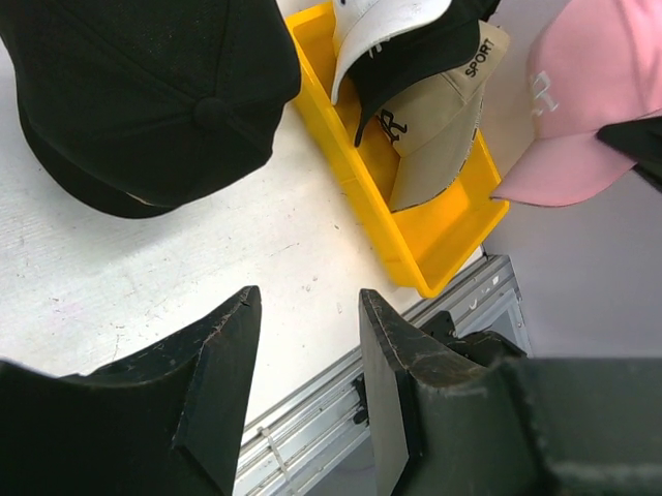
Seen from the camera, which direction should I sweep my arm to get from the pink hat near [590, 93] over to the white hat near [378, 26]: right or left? Left
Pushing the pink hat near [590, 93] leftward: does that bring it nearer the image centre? Yes
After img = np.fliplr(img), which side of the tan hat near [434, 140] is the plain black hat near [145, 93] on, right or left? Right
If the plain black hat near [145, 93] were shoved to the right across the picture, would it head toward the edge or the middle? The middle
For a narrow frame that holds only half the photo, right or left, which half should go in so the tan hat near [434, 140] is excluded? Left
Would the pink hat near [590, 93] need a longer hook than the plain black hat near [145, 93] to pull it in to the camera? Yes
